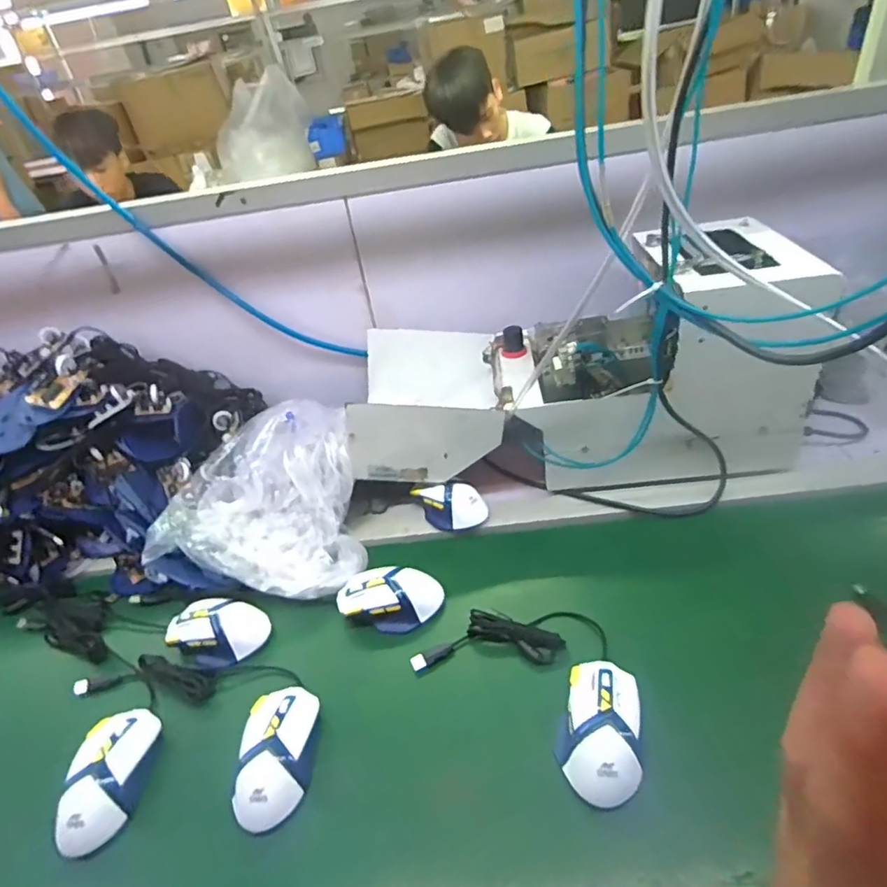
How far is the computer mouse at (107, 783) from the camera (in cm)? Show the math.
Opposite edges: (134, 708), (75, 859)
True size ≈ 15.6 cm
Size in the image = √((134 − 75)² + (859 − 708)²) = 162 px
Focal length ≈ 550 px
Distance from the camera = focal length × true size / size in the image = 550 × 15.6 / 162 = 53.0 cm
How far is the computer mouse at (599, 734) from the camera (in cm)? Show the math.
Opposite edges: (597, 660), (602, 810)
True size ≈ 13.6 cm
Size in the image = √((602 − 597)² + (810 − 660)²) = 150 px
Distance from the camera = focal length × true size / size in the image = 550 × 13.6 / 150 = 49.9 cm
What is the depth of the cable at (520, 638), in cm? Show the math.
Opposite edges: (409, 658), (607, 644)
True size ≈ 21.5 cm
Size in the image = √((607 − 409)² + (658 − 644)²) = 198 px
Distance from the camera = focal length × true size / size in the image = 550 × 21.5 / 198 = 59.7 cm
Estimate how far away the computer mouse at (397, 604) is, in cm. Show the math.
Opposite edges: (336, 595), (443, 605)
True size ≈ 12.5 cm
Size in the image = √((443 − 336)² + (605 − 595)²) = 107 px
Distance from the camera = focal length × true size / size in the image = 550 × 12.5 / 107 = 64.3 cm
